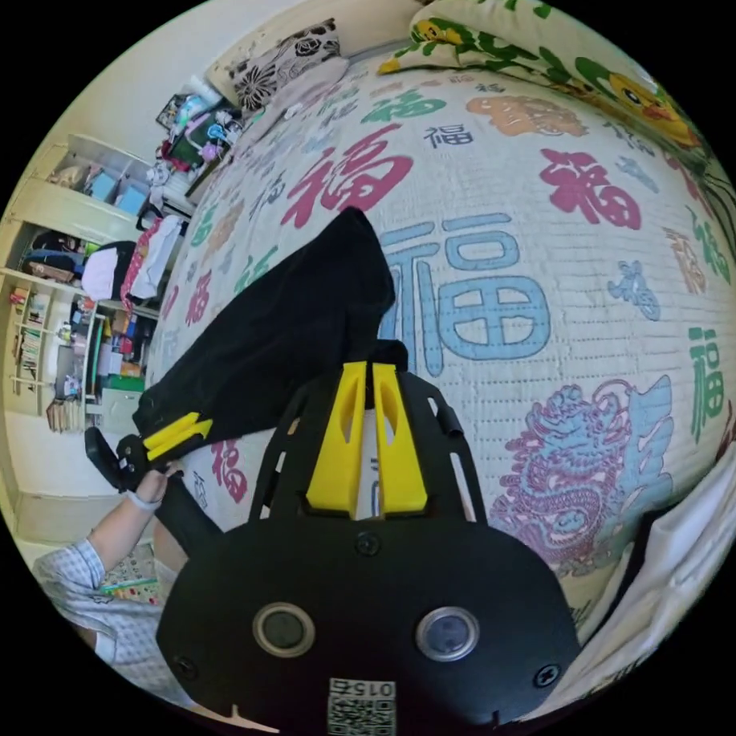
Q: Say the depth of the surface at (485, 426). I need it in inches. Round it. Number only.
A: 5
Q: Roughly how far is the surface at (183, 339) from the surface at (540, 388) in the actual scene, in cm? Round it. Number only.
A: 62
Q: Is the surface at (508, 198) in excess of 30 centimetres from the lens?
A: no
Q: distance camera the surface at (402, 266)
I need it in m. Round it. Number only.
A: 0.18
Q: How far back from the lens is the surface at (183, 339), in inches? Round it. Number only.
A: 16
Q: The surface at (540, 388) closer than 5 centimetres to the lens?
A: no
